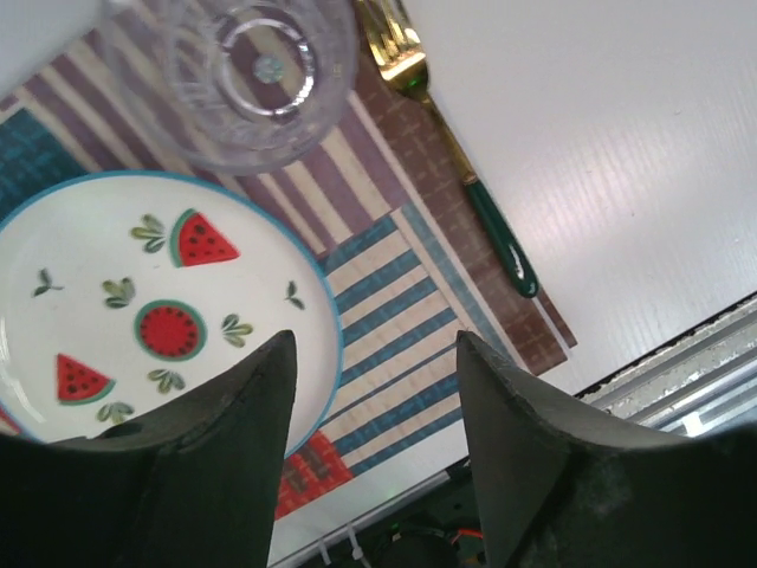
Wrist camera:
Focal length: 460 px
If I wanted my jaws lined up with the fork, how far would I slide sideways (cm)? right by 1.1 centimeters
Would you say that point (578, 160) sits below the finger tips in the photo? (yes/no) no
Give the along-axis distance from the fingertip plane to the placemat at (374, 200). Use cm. about 12.5 centimeters
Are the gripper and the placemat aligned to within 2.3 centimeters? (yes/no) no
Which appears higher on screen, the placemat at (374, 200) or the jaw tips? the placemat at (374, 200)
